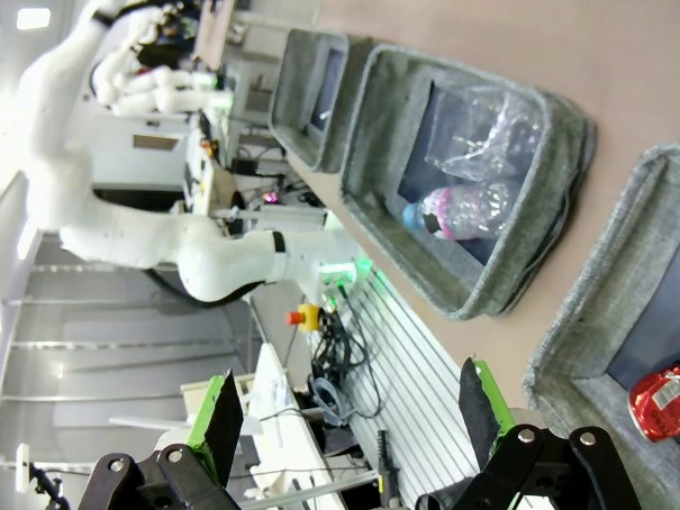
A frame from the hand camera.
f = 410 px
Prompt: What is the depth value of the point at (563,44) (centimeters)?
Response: It's 32.7 cm away.

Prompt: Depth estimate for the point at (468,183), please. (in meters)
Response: Depth: 0.419 m.

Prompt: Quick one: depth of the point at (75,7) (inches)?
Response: Estimated at 150.4 in.

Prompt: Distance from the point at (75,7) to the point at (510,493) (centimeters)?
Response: I get 602.8 cm.

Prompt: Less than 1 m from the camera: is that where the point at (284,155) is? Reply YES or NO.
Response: NO.

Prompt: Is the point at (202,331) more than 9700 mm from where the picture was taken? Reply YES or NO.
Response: NO.

